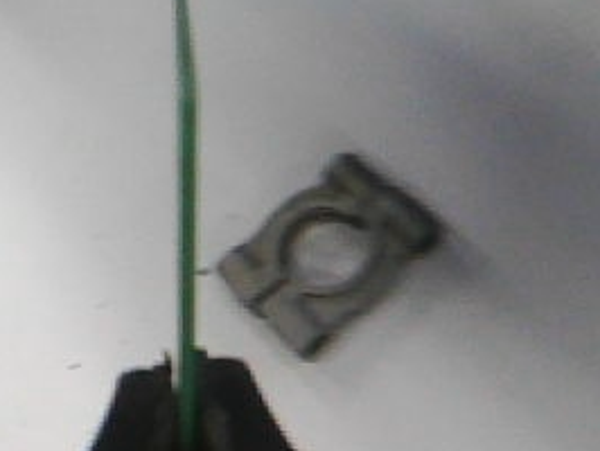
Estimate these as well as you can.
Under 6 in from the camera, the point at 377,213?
No

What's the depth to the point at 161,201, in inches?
Maybe 13.8 in.

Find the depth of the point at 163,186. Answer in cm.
Roughly 35.2 cm from the viewpoint.

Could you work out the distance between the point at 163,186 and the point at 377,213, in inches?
Roughly 3.0 in in a straight line.

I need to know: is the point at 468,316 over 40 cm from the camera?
No

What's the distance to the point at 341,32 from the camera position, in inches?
Close to 13.9 in.

